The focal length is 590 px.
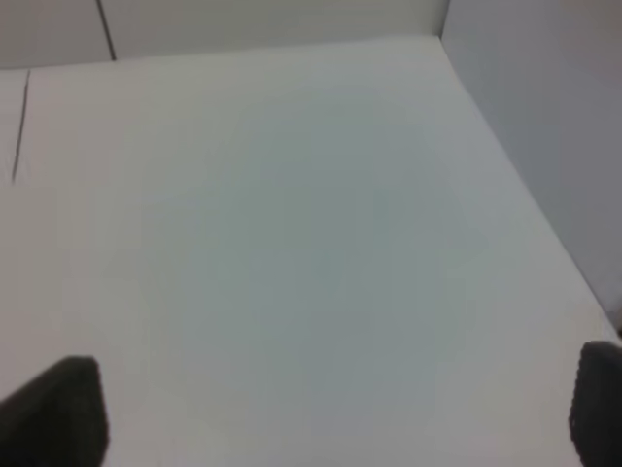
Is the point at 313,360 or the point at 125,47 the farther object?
the point at 125,47

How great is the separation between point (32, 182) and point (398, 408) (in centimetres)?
37.5

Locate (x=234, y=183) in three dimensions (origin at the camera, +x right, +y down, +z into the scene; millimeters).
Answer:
(-74, -48, 559)

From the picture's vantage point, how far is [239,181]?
1.840 feet

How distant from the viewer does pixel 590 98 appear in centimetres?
49.0

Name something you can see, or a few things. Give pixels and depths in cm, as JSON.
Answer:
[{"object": "wall", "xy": [544, 108], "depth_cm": 55.0}]

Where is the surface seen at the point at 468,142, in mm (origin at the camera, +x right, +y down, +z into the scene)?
(164, -97, 628)

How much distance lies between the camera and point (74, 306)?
45.7 centimetres

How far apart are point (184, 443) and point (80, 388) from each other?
31.0cm

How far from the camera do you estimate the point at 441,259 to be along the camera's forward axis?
0.518m

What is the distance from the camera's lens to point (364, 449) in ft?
1.319

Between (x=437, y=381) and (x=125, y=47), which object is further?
(x=125, y=47)

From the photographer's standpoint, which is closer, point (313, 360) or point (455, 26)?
point (313, 360)

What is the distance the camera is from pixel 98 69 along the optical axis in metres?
0.657

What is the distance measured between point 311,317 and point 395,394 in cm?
8.7

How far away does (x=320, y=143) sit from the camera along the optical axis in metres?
0.607

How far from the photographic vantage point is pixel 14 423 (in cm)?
9.0
